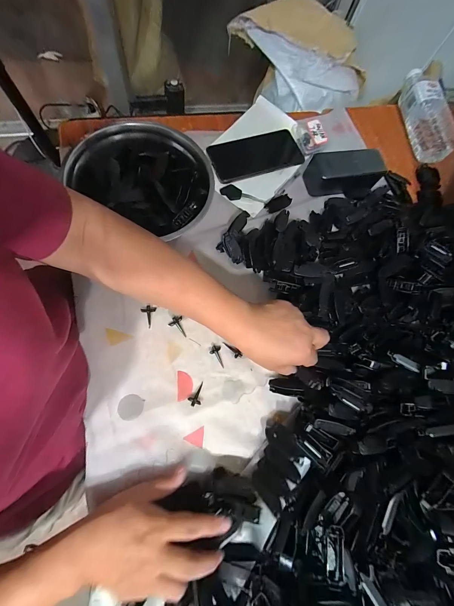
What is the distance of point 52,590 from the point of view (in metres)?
0.235

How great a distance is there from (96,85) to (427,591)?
1.822 m

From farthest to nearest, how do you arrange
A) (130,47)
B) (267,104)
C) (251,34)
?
(130,47) → (251,34) → (267,104)

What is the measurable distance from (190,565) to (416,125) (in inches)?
30.65

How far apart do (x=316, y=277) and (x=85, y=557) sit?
1.321 feet

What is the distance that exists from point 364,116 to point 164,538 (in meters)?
0.777

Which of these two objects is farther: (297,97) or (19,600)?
(297,97)

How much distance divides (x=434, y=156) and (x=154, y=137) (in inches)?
20.38

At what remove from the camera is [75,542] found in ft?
0.798

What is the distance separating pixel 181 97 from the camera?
1004 mm

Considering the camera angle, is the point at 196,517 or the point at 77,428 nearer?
the point at 196,517

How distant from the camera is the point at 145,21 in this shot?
935 millimetres

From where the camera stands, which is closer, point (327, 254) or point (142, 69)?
point (327, 254)

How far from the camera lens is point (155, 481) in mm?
295

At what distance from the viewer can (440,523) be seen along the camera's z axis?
0.280 metres

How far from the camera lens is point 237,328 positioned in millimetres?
278

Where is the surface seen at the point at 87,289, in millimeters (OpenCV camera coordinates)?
(-194, -18, 359)

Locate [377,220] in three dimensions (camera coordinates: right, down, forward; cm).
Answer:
(25.3, -13.8, 43.4)

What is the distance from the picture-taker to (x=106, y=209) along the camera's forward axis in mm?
264

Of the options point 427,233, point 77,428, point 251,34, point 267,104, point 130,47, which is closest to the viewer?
point 77,428

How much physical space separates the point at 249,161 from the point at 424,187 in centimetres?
34.8

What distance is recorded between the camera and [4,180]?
0.193m

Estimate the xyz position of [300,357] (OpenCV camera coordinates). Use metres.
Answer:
(0.081, 0.060, 0.285)
